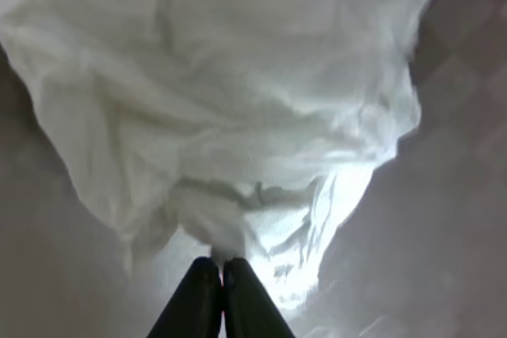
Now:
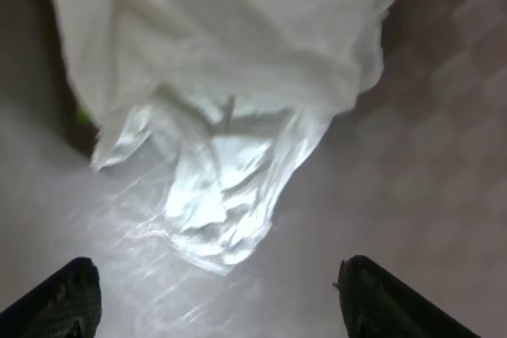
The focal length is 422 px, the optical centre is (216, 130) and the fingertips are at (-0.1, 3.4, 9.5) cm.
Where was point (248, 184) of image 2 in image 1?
[291, 244]
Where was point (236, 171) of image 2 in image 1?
[275, 237]
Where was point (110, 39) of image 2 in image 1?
[113, 148]
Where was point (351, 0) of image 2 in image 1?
[364, 49]
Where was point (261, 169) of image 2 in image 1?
[301, 231]
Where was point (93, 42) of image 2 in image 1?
[96, 156]
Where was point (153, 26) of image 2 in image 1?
[155, 124]
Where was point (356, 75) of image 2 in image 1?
[389, 123]
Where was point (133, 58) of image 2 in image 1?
[140, 166]
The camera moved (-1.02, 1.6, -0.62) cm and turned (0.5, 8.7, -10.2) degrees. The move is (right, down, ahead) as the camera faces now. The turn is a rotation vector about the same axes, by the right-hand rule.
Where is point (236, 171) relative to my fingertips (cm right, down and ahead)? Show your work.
Same point in image 1: (275, 237)
Lens distortion: small
Without the rotation = (275, 237) rotated by (-0.5, -8.7, 10.2) degrees = (191, 243)
Shift in y = 243 - 171 = 72 px
Pixels from centre = 243 - 130 = 113 px
Depth = (focal length * move down - pixels from centre * move ahead) / shift = (422 * 1.6 - 113 * (-0.62)) / 72 = (675.2 - (-70.06)) / 72 = 745.26 / 72 = 10.4 cm
Right of the camera = (x - centre x) * depth / focal length = (236 - 216) * 10.4 / 422 = 0.5 cm
Down from the camera = (y - centre y) * depth / focal length = (171 - 130) * 10.4 / 422 = 1.0 cm
From the fingertips = (right, down, depth) - fingertips = (0.5, 1.0, 10.4) - (-0.1, 3.4, 9.5) = (0.6, -2.4, 0.9) cm
Would closing now pinch that exact spot? no
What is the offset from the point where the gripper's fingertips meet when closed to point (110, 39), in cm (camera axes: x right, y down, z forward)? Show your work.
Same point in image 1: (113, 148)
Lens distortion: small
Without the rotation = (113, 148) rotated by (-0.5, -8.7, 10.2) degrees = (40, 127)
Shift in y = 127 - 39 = 88 px
Pixels from centre = 127 - 130 = -3 px
Depth = (focal length * move down - pixels from centre * move ahead) / shift = (422 * 1.6 - (-3) * (-0.62)) / 88 = (675.2 - 1.86) / 88 = 673.34 / 88 = 7.7 cm
Right of the camera = (x - centre x) * depth / focal length = (110 - 216) * 7.7 / 422 = -1.9 cm
Down from the camera = (y - centre y) * depth / focal length = (39 - 130) * 7.7 / 422 = -1.7 cm
From the fingertips = (right, down, depth) - fingertips = (-1.9, -1.7, 7.7) - (-0.1, 3.4, 9.5) = (-1.8, -5.1, -1.8) cm
Would closing now pinch that exact spot? no
